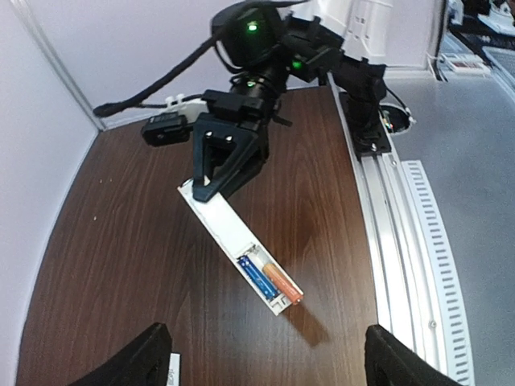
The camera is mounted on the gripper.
Advance the TCP 22 centimeters along its approach direction: would it remain short of the orange battery? Yes or no?
no
Side offset from my fingertips to the orange battery? Give it in centimeters.
right 0.4 centimeters
